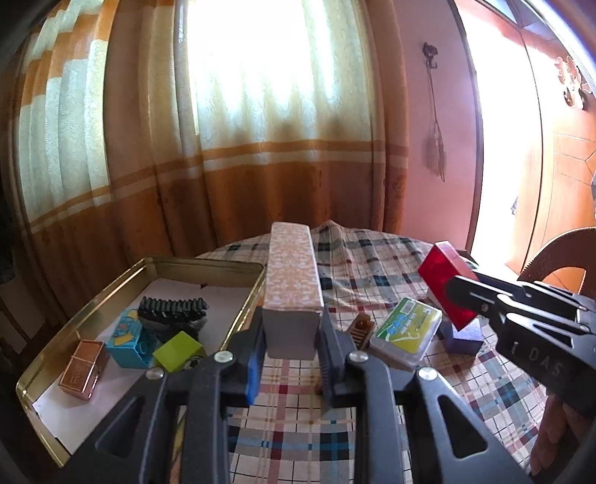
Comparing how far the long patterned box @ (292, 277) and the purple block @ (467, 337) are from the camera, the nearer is the long patterned box.
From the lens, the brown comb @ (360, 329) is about 8.3 in away.
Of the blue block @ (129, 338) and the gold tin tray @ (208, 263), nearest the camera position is the blue block.
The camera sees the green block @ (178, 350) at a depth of 6.1 in.
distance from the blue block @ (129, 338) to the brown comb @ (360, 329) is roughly 9.0 in
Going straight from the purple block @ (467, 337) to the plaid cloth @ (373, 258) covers 8.1 in.
